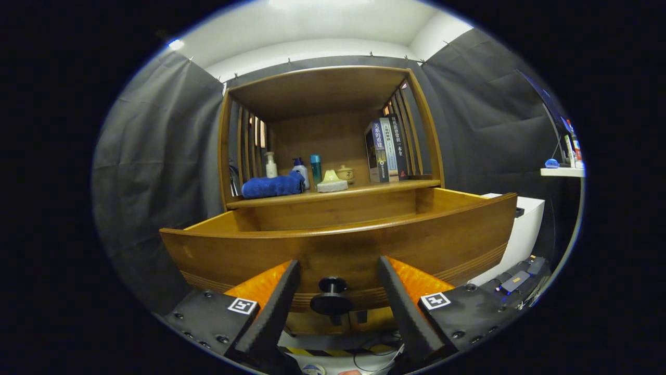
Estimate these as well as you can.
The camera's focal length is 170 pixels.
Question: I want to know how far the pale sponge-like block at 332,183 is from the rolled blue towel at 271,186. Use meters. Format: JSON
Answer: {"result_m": 0.163}

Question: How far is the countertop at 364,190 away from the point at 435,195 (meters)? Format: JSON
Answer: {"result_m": 0.171}

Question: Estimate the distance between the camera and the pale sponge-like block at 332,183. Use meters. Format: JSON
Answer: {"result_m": 0.395}

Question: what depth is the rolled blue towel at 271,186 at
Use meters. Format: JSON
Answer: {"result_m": 0.424}

